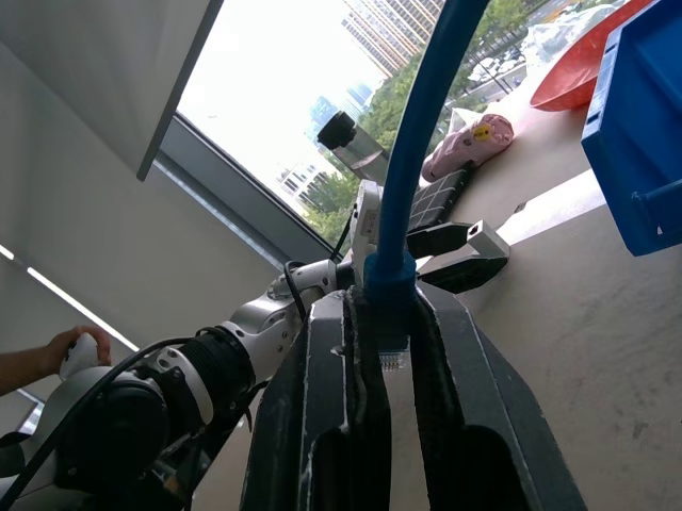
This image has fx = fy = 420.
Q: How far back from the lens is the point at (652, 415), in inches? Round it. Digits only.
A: 7
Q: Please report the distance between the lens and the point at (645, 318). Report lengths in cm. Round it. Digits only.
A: 20
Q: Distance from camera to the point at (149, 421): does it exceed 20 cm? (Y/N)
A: Y
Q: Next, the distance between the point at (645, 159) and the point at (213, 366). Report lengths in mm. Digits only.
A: 302
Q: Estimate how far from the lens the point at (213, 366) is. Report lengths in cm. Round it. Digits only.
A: 31
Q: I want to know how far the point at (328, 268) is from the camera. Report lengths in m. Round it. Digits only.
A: 0.38
